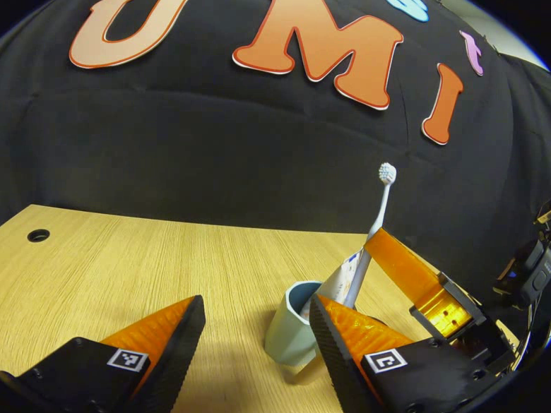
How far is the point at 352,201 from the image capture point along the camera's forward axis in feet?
1.944

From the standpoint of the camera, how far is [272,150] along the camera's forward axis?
46.4 centimetres

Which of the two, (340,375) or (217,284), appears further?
(217,284)

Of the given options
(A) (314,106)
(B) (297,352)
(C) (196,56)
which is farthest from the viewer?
(A) (314,106)

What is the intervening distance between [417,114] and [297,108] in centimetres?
38.0

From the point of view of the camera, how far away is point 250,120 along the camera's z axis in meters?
0.420

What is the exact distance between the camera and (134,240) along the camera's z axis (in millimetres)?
380

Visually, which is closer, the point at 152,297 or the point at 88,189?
the point at 152,297

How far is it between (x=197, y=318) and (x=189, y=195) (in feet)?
1.274

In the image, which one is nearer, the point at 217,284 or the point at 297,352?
the point at 297,352

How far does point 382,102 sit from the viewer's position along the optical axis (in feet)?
1.526

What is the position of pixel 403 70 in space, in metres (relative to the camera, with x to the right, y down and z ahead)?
(0.357, -0.417, 0.433)

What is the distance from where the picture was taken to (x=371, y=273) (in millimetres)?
480

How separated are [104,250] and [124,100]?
0.334 metres

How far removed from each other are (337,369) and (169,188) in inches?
18.36

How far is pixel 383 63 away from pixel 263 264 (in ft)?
2.023

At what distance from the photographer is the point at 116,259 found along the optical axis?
315 millimetres

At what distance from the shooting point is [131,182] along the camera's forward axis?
1.346 ft

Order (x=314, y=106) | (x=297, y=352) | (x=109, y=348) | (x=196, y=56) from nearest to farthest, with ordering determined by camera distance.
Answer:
1. (x=109, y=348)
2. (x=297, y=352)
3. (x=196, y=56)
4. (x=314, y=106)

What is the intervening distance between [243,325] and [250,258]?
0.183 meters

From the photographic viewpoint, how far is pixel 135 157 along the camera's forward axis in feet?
1.275

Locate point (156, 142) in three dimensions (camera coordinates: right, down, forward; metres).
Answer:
(-0.234, -0.146, 0.389)

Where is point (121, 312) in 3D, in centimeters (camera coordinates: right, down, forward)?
(-20.3, 16.2, 22.0)
